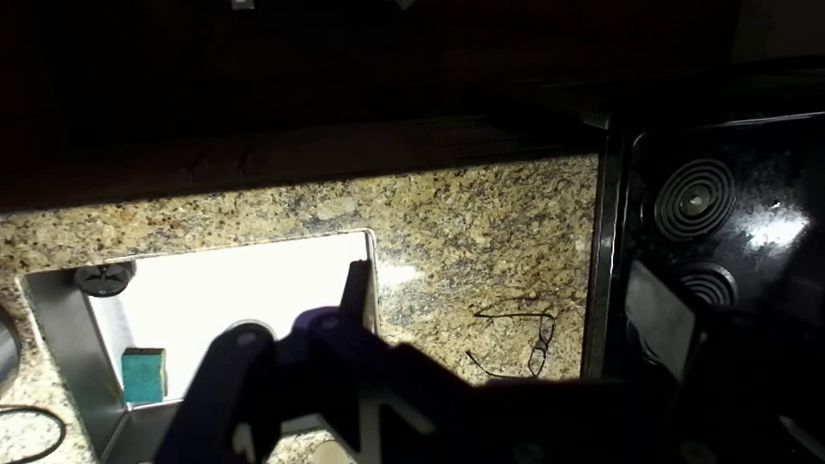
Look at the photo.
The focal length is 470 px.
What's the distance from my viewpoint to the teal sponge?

Approximately 0.929 metres

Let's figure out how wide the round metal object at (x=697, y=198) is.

Approximately 0.156 metres

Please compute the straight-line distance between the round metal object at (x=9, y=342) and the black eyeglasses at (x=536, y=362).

Approximately 0.870 metres

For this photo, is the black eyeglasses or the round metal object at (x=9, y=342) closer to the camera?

The round metal object

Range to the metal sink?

Approximately 0.921 metres

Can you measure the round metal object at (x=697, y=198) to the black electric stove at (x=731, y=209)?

Approximately 0.080 metres

